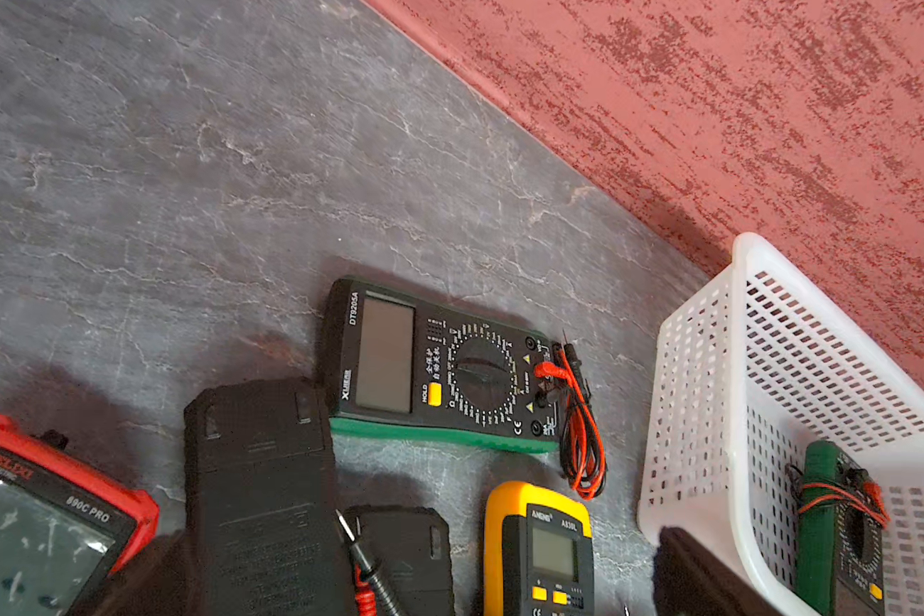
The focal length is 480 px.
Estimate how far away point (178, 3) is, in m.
0.332
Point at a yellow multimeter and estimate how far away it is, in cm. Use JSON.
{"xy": [539, 537], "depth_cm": 27.8}
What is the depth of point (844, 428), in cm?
48.3
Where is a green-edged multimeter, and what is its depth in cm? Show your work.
Position in the image: (426, 368)
Opposite edges: (434, 439), (447, 307)
Apparent size = sqrt((447 - 434)^2 + (439 - 307)^2) = 133 px
Real size ≈ 7.9 cm
Distance from the camera = focal length * real size / apparent size = 480 * 7.9 / 133 = 28.5 cm
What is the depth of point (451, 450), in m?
0.311
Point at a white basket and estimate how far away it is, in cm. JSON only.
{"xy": [772, 374], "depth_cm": 47.1}
